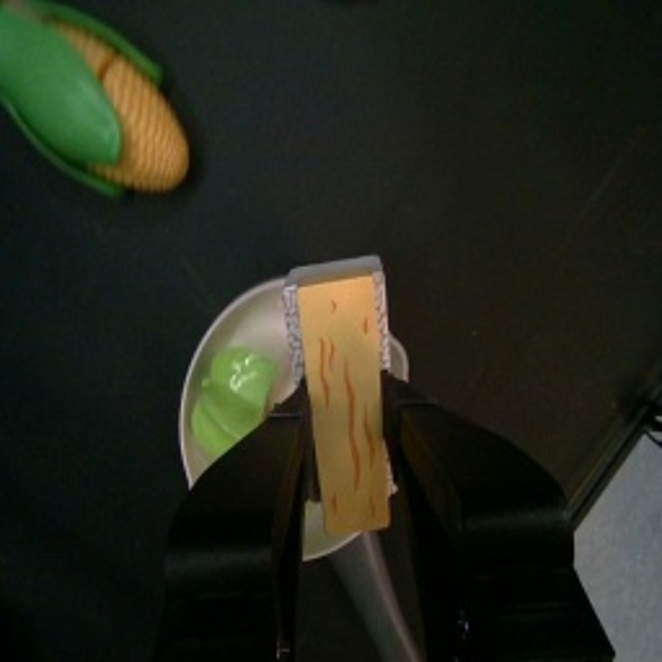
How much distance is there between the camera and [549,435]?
1.145 ft

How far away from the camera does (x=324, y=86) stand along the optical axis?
297mm

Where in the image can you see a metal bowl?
(218, 332)

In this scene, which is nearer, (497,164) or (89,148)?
(89,148)

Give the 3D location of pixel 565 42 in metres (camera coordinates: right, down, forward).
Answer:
(0.186, -0.175, 0.321)

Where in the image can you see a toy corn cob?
(104, 104)

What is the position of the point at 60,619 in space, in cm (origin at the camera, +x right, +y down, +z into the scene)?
(-20.7, 16.4, 30.6)

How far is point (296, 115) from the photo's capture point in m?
0.296

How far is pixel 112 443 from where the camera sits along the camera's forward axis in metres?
0.298

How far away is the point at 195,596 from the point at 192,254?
24.9cm

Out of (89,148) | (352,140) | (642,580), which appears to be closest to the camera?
(89,148)

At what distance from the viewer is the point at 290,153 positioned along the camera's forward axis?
0.298 metres

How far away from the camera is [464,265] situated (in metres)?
0.324

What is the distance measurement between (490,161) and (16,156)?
0.343 meters

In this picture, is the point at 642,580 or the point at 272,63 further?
the point at 642,580

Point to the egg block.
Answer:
[345, 389]

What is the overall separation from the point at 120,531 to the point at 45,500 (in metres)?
0.055

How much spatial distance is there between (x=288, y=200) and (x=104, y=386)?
169mm

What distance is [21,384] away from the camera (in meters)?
0.286

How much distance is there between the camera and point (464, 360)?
33.2 centimetres
